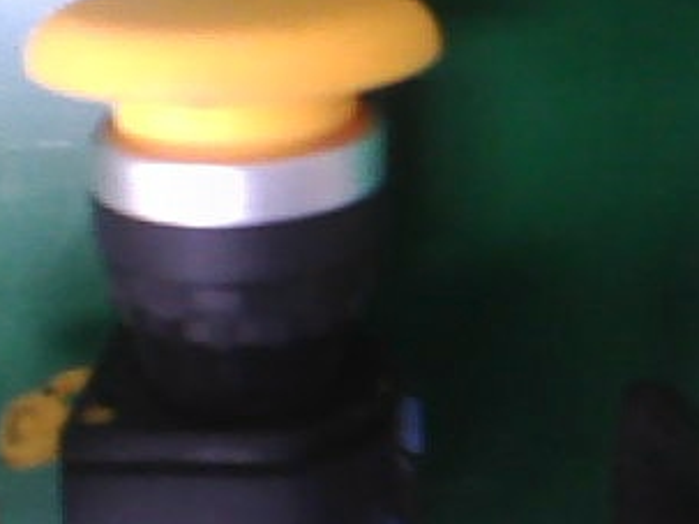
Farther one, the spot at (681, 439) or the spot at (522, 296)? -> spot at (522, 296)
i need the depth for the spot at (524, 462)
I need it in centimetres. -> 14.3
How far back from the lens is the spot at (626, 148), in centimetres? -> 13.1
Estimate how far from the lens the spot at (155, 225) is. I need it in centimetres. -> 10.7
Please tell me the depth of the spot at (123, 347) as seen from the camera. I need it in centimetres. -> 12.4
